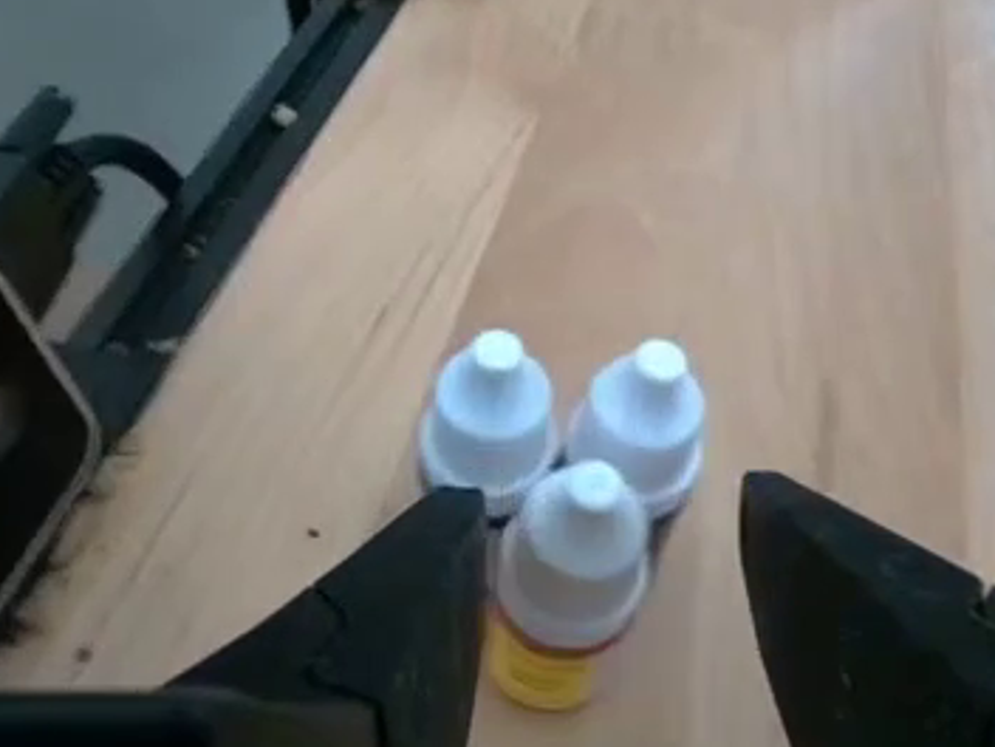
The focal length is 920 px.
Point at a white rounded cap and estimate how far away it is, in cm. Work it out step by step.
Position in the image: (569, 584)
Opposite edges: (517, 517), (639, 599)
Size in pixels = sqrt((639 - 517)^2 + (599 - 517)^2) = 147 px
Actual size: about 1.7 cm
Depth = focal length * actual size / size in pixels = 920 * 1.7 / 147 = 10.6 cm
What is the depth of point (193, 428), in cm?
15.1
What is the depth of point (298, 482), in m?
0.147
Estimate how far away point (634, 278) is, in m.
0.180
